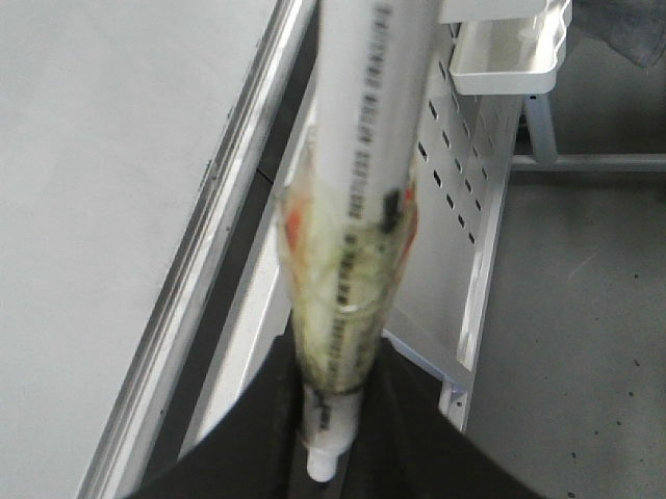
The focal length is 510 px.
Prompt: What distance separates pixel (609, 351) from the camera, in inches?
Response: Pixel (609, 351) sits about 32.8 in away.

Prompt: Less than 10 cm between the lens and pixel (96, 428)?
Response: nope

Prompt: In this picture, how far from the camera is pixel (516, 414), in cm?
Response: Pixel (516, 414) sits about 85.1 cm away.

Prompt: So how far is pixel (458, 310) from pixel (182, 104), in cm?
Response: Looks like 40.2 cm.

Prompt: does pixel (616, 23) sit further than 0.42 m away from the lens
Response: yep

